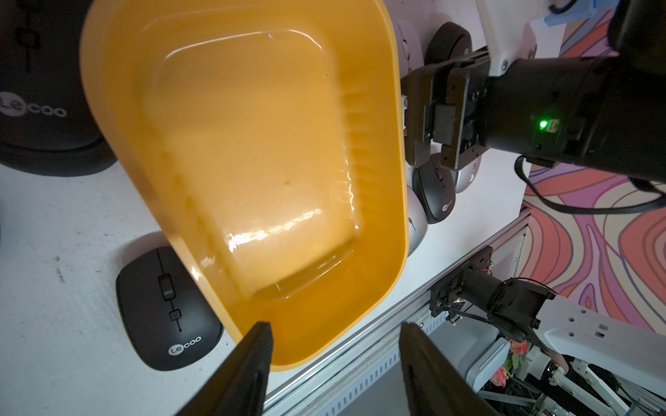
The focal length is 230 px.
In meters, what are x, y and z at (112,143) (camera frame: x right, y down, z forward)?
(-0.089, -0.023, 0.093)

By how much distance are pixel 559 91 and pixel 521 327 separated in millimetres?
359

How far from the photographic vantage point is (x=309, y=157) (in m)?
0.211

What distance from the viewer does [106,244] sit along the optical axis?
152 mm

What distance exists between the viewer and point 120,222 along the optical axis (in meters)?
0.153

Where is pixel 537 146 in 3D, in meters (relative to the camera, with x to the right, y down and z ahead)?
(0.139, -0.037, 0.158)

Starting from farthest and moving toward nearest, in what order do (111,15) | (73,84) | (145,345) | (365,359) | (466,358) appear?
(466,358), (365,359), (145,345), (73,84), (111,15)

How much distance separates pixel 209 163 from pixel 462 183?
325 mm

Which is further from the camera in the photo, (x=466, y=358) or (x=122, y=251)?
(x=466, y=358)

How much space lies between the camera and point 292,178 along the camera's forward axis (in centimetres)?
20.8

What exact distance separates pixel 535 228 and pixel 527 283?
311 millimetres

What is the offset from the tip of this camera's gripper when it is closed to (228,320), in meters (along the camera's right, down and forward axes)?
(-0.066, 0.018, 0.050)

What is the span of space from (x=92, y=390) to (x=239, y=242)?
14.2 cm

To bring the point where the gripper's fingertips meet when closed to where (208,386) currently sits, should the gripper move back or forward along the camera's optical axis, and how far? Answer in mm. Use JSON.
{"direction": "back", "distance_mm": 32}

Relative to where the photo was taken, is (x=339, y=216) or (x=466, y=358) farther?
(x=466, y=358)

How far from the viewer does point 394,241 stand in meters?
0.240

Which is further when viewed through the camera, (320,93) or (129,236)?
(320,93)

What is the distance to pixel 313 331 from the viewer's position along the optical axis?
8.37 inches

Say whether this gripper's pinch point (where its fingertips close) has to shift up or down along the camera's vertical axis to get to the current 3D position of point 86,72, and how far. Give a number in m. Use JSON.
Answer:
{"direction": "up", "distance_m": 0.096}

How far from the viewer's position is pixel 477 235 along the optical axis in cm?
46.2

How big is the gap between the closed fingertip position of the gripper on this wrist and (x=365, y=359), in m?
0.325

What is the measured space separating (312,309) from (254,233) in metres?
0.093

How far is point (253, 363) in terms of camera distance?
77 mm

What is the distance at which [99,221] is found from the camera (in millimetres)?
147

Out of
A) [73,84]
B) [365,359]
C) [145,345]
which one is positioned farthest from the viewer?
[365,359]

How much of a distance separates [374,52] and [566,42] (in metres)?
0.575

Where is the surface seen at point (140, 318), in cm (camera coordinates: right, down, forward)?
(-12.8, 7.1, 15.4)
